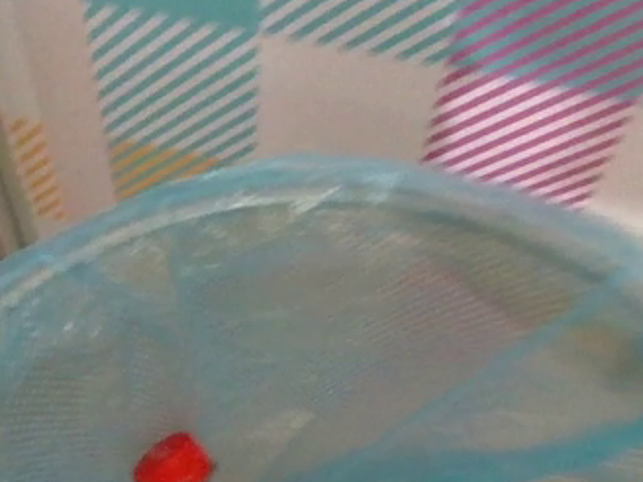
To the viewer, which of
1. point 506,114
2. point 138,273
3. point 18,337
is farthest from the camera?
point 506,114

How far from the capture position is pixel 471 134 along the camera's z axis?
378mm

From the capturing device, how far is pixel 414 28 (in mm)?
339

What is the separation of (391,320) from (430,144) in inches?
5.17

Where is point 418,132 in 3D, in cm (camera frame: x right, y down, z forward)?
(4.8, -5.4, 38.3)

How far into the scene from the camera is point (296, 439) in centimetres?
34.0

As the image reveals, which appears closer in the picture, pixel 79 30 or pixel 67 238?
pixel 67 238

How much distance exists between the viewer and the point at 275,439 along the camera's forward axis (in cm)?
34.0

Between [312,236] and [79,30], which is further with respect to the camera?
[79,30]

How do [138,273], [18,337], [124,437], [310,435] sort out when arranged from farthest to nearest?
[310,435] → [124,437] → [138,273] → [18,337]

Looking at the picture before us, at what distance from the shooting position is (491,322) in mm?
268

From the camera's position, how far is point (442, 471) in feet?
1.037

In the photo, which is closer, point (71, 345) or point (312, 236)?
point (71, 345)

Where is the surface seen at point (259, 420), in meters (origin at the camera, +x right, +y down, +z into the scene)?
(-0.027, 0.077, 0.332)

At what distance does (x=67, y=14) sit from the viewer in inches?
14.51

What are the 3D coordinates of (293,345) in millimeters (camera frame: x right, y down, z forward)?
(-11, 41, 302)

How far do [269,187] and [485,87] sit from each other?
14.9 cm

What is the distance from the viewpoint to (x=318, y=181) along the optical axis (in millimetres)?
253

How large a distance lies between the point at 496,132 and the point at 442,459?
0.158 meters

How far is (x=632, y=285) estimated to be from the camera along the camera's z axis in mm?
234

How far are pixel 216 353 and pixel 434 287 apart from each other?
87 mm

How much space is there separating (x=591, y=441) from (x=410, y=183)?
0.341 ft

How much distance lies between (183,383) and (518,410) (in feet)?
0.411
